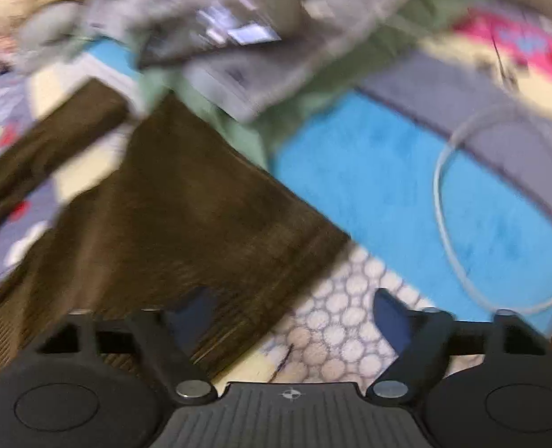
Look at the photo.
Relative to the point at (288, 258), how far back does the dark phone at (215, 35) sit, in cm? 4.3
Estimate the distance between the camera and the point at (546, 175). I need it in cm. 19.5
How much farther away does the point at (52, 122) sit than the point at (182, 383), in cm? 35.8
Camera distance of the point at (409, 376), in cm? 6.1
